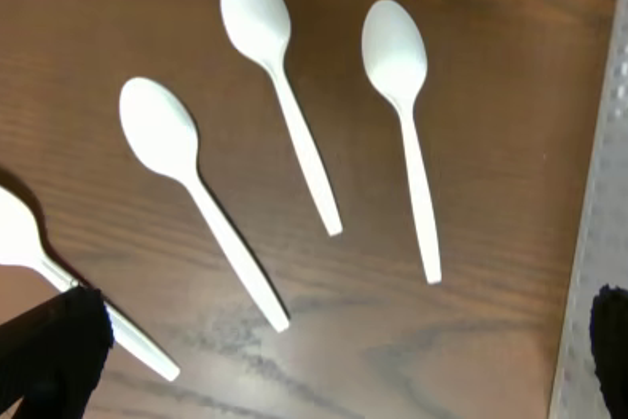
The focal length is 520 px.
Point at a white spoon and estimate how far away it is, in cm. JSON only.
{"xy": [160, 131], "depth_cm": 29.9}
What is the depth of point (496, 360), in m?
0.30
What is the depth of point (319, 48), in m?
0.31
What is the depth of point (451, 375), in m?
0.30
